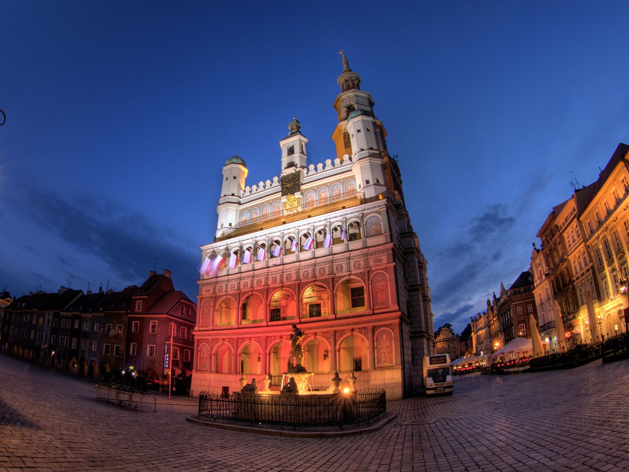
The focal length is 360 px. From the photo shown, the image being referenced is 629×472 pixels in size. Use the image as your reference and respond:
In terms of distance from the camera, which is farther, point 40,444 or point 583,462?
point 40,444

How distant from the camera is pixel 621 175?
34231 mm

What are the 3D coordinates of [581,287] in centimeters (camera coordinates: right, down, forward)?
(3092, 590, 4380)

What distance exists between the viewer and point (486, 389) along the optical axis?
82.9 ft

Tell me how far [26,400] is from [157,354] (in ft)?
105

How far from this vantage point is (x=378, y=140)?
135 feet

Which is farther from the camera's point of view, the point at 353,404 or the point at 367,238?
the point at 367,238

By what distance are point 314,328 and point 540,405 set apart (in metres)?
20.7

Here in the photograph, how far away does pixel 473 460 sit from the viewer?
7.57m

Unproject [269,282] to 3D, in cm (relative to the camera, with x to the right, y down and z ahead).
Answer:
(-462, 469, 3598)

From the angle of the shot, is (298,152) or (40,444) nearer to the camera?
(40,444)

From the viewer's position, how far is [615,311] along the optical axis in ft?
117

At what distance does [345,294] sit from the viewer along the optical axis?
113 ft

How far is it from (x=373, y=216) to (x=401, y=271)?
6.10 metres

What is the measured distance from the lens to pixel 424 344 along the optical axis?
3650 cm

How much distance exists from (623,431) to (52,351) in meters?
64.9

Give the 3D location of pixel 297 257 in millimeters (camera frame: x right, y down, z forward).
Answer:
(-1781, 2114, 35428)

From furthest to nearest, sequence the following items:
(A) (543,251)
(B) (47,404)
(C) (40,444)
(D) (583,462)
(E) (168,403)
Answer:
1. (A) (543,251)
2. (E) (168,403)
3. (B) (47,404)
4. (C) (40,444)
5. (D) (583,462)

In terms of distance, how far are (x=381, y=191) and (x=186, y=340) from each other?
108 ft

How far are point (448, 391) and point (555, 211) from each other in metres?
36.7

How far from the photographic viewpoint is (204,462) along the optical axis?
8.32 m

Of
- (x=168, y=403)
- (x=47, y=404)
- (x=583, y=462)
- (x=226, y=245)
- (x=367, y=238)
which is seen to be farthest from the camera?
(x=226, y=245)

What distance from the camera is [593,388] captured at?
14274mm
